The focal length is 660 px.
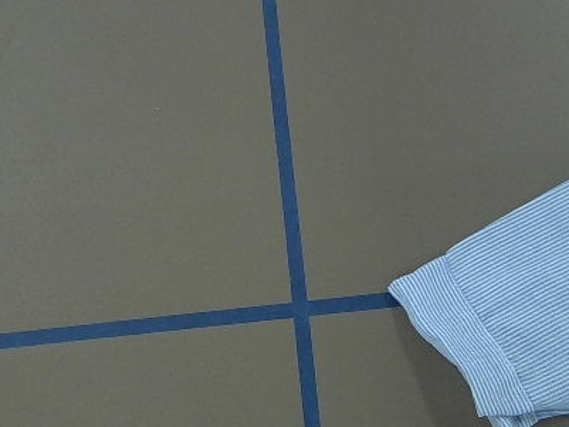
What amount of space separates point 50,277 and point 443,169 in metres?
0.27

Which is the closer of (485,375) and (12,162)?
(485,375)

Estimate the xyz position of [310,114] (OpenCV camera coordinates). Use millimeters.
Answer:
(18, -68, 454)

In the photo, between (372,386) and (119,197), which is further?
(119,197)

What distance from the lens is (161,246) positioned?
1.441 feet

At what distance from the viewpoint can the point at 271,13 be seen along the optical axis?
1.558 ft

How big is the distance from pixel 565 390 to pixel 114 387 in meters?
0.28

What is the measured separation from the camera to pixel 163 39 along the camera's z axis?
476 mm

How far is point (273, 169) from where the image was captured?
44.6cm

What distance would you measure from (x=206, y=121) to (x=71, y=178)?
3.96 inches

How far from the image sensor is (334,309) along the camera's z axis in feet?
1.38

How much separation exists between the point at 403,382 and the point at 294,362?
69mm

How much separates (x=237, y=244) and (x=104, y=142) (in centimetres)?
12.0

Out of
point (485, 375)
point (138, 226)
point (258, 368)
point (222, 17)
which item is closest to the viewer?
point (485, 375)

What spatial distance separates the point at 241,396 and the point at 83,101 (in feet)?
0.76

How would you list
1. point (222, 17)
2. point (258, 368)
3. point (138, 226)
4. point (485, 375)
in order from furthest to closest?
point (222, 17), point (138, 226), point (258, 368), point (485, 375)

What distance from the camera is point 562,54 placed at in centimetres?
45.0

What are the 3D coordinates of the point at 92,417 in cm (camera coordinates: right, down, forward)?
(-12.1, 12.9, 41.5)

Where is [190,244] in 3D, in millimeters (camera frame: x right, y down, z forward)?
(-62, 21, 438)

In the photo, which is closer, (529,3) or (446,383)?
(446,383)

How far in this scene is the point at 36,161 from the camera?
1.512 feet

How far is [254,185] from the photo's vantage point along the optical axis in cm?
44.4

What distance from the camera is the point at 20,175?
0.46m
